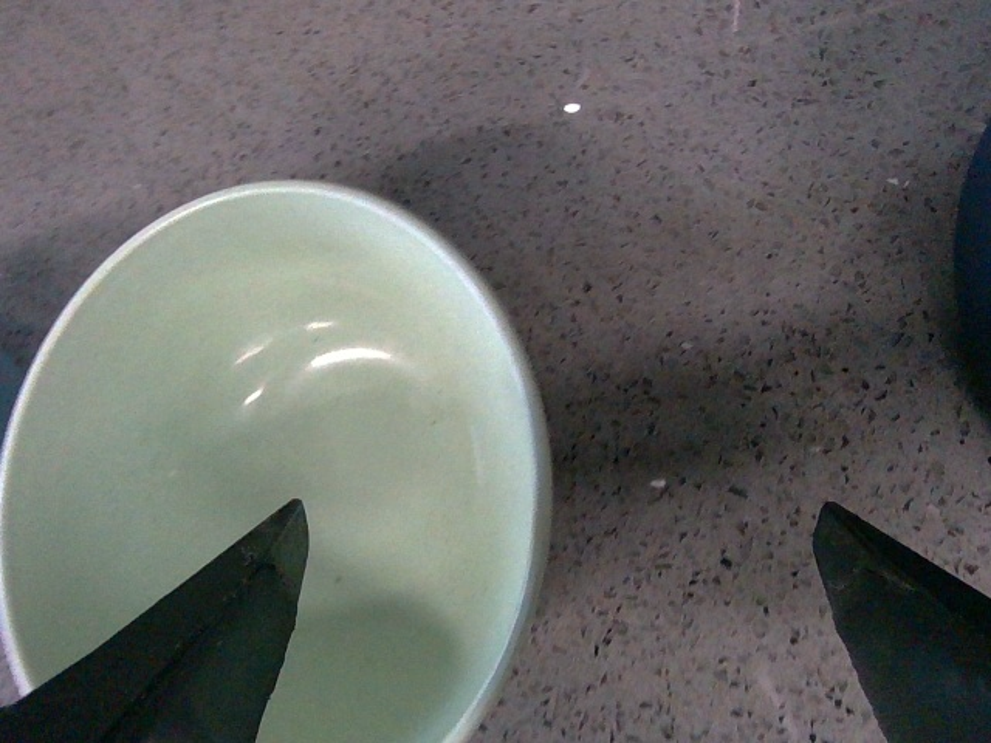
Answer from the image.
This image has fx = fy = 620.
Query: Relative to the TCP, is the green bowl @ x=287, y=341 off to the right?
1. No 2. Yes
Result: 1. No
Query: remaining gripper advance to the green bowl @ x=287, y=341?
1. 12 cm 2. 8 cm
Result: 2. 8 cm
